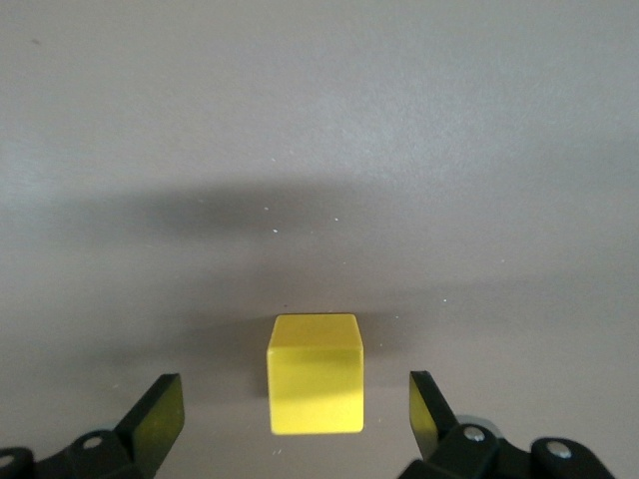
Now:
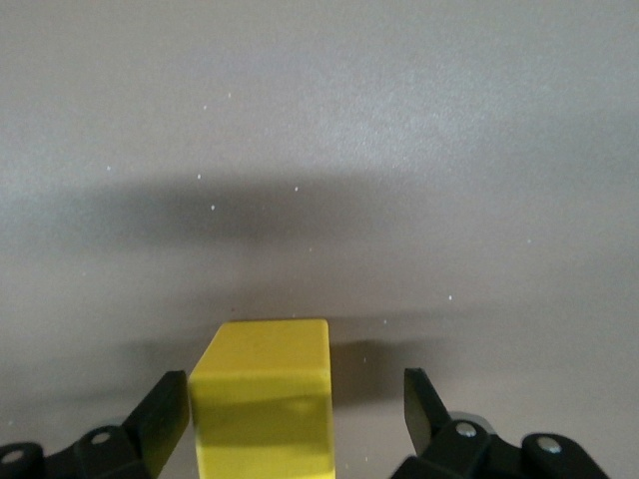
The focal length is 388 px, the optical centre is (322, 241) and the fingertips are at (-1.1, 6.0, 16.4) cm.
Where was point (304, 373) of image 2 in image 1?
[345, 348]
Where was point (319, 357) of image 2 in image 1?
[354, 339]
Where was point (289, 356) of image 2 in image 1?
[332, 335]
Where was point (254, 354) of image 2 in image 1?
[308, 336]
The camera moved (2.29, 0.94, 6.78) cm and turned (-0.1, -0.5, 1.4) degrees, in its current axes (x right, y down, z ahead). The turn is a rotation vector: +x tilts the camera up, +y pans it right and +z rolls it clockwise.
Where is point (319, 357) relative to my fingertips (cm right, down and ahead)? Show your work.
Match in image 1: (354, 339)
Lens distortion: small
Without the rotation = (354, 339) rotated by (0.1, 0.5, -1.4) degrees = (360, 338)
Parallax in x = 360 - 319 = 41 px
Pixels from centre = 360 - 322 = 38 px
Depth = (focal length * move right - pixels from centre * move ahead) / parallax = (388 * 2.29 - 38 * 6.78) / 41 = (888.52 - 257.64) / 41 = 630.88 / 41 = 15.4 cm
Right of the camera = (x - centre x) * depth / focal length = (319 - 322) * 15.4 / 388 = -0.1 cm
Down from the camera = (y - centre y) * depth / focal length = (357 - 241) * 15.4 / 388 = 4.6 cm
Offset = (right, down, depth) - fingertips = (-0.1, 4.6, 15.4) - (-1.1, 6.0, 16.4) = (1.0, -1.4, -1.0) cm
Between the fingers? maybe
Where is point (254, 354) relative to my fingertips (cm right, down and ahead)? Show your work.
Match in image 1: (308, 336)
Lens distortion: small
Without the rotation = (308, 336) rotated by (0.1, 0.5, -1.4) degrees = (314, 336)
Parallax in x = 314 - 254 = 60 px
Pixels from centre = 314 - 322 = -8 px
Depth = (focal length * move right - pixels from centre * move ahead) / parallax = (388 * 2.29 - (-8) * 6.78) / 60 = (888.52 - (-54.24)) / 60 = 942.76 / 60 = 15.7 cm
Right of the camera = (x - centre x) * depth / focal length = (254 - 322) * 15.7 / 388 = -2.8 cm
Down from the camera = (y - centre y) * depth / focal length = (354 - 241) * 15.7 / 388 = 4.6 cm
Offset = (right, down, depth) - fingertips = (-2.8, 4.6, 15.7) - (-1.1, 6.0, 16.4) = (-1.7, -1.4, -0.7) cm
Between the fingers? maybe
